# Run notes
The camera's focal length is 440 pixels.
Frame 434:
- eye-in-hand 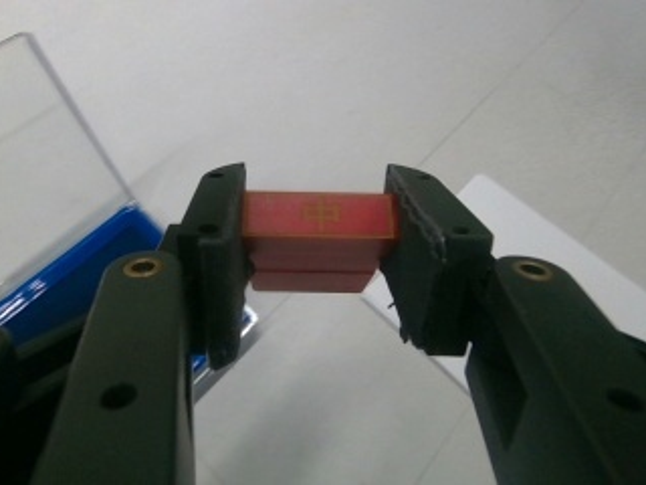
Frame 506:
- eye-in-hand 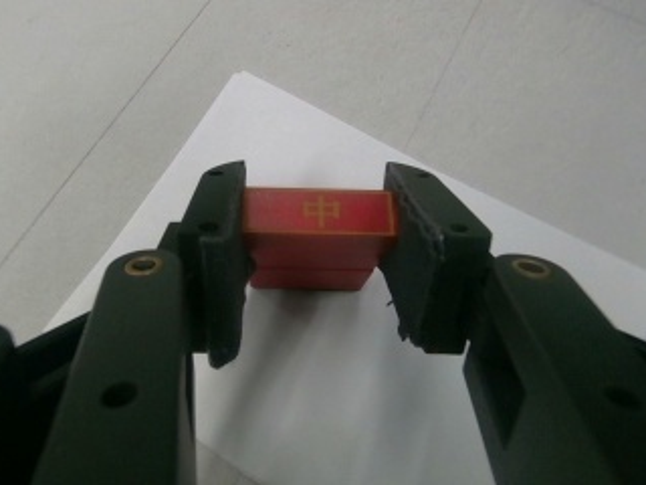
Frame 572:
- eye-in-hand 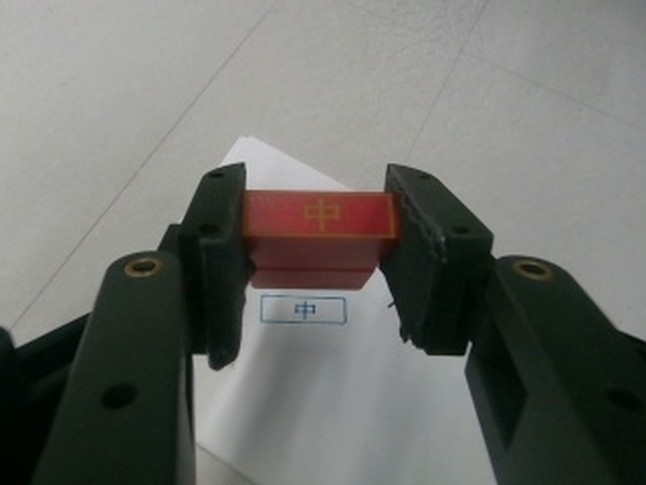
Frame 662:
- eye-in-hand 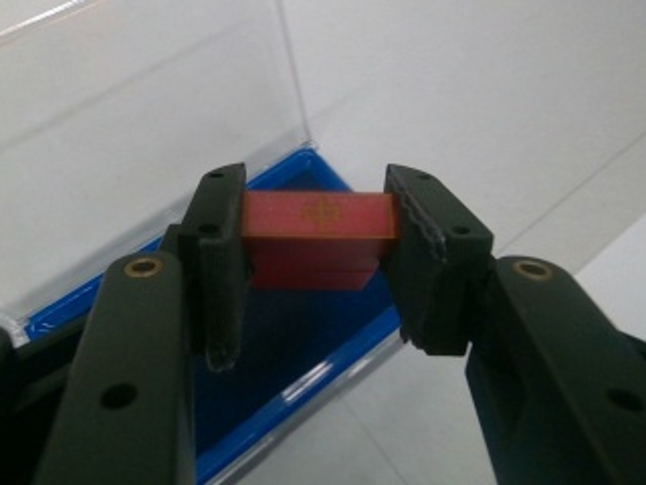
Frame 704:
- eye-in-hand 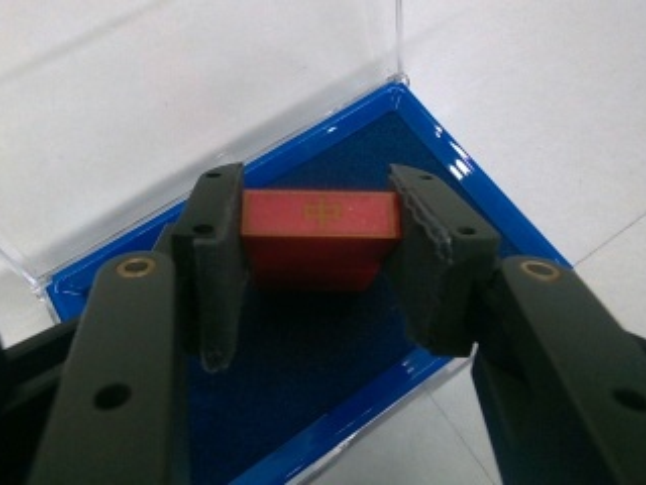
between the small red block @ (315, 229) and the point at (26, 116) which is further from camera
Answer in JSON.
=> {"result": "point at (26, 116)"}
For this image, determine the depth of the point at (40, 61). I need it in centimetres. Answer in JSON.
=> {"result_cm": 16.7}
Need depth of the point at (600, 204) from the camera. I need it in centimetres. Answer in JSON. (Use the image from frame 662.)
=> {"result_cm": 20.9}
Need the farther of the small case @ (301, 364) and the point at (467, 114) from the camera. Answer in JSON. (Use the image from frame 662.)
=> {"result": "point at (467, 114)"}
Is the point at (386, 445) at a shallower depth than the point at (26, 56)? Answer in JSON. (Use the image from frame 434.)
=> {"result": true}
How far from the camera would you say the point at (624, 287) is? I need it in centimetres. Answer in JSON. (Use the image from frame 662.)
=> {"result_cm": 19.1}
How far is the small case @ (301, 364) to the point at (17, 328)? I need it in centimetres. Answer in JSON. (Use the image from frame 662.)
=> {"result_cm": 11.4}
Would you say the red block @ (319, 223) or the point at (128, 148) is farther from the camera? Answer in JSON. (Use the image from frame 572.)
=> {"result": "point at (128, 148)"}
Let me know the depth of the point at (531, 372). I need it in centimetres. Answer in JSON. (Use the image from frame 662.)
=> {"result_cm": 6.5}
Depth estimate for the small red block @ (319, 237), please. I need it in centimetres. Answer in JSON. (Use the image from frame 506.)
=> {"result_cm": 9.2}
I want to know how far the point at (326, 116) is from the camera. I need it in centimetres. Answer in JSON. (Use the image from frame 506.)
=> {"result_cm": 15.0}
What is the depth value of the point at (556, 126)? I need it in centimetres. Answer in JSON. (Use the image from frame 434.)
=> {"result_cm": 28.5}
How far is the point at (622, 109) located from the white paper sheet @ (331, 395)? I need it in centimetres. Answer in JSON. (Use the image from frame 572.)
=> {"result_cm": 19.0}
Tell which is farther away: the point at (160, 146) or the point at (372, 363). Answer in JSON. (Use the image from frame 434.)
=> {"result": "point at (160, 146)"}
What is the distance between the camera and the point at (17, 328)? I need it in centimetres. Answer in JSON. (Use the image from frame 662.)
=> {"result_cm": 16.2}
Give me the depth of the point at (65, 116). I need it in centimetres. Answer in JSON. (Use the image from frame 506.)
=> {"result_cm": 14.2}
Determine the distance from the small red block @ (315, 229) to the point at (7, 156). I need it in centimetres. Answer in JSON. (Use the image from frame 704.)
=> {"result_cm": 13.6}
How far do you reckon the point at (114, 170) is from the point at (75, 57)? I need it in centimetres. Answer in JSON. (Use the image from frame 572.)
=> {"result_cm": 6.5}
